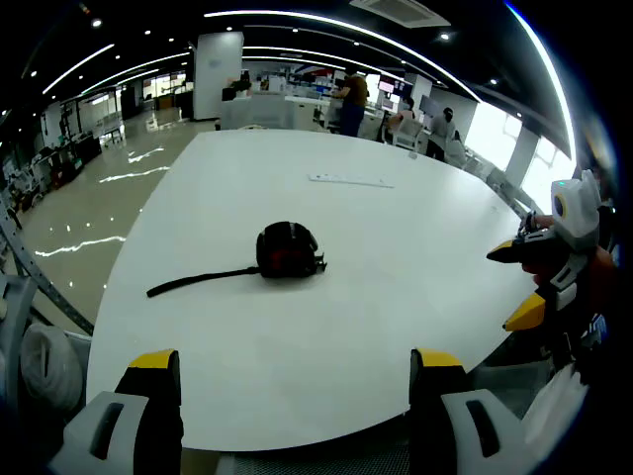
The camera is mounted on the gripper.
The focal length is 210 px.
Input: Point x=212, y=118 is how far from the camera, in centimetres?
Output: approximately 432.3cm
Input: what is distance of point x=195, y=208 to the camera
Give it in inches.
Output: approximately 16.5in
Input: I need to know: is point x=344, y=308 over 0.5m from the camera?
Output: no
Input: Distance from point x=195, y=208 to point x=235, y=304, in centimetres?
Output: approximately 26.3cm
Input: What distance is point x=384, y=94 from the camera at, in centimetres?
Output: approximately 277.8cm
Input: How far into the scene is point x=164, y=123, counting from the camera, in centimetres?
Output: approximately 377.2cm
